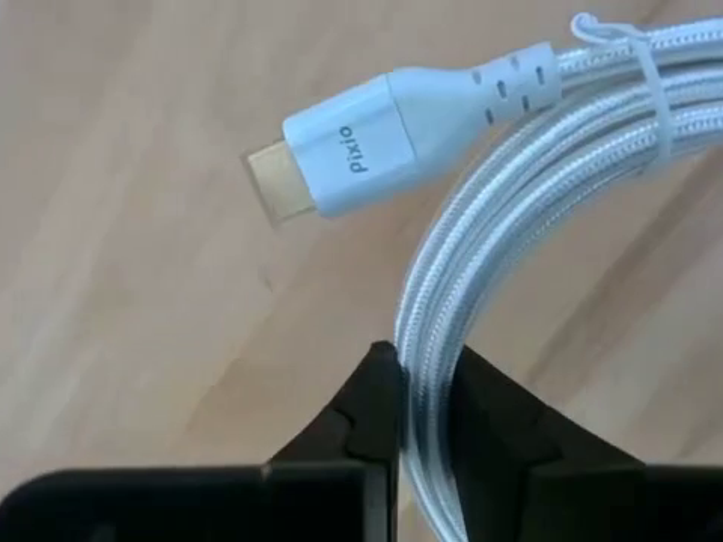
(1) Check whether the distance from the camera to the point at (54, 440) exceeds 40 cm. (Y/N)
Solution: N
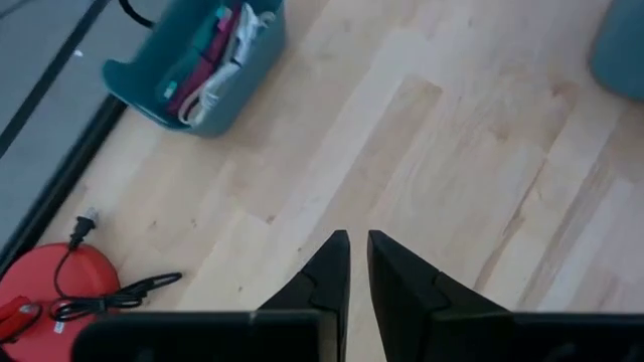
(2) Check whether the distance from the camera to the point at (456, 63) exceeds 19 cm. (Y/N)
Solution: Y
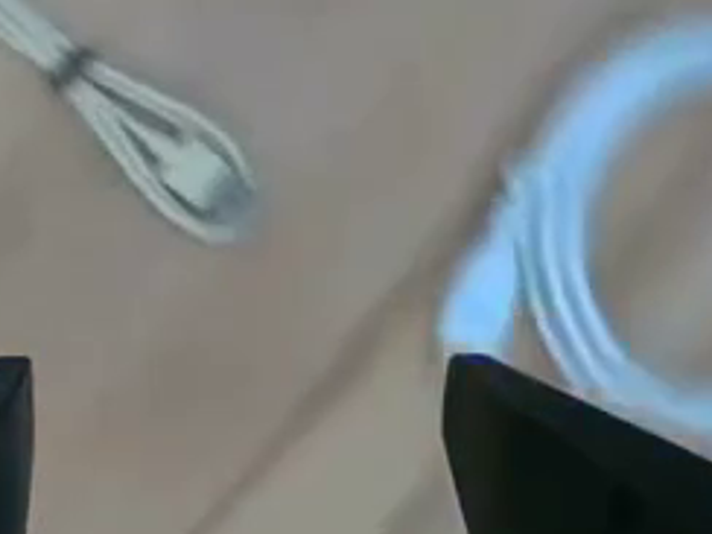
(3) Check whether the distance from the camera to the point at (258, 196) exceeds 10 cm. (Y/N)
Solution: Y
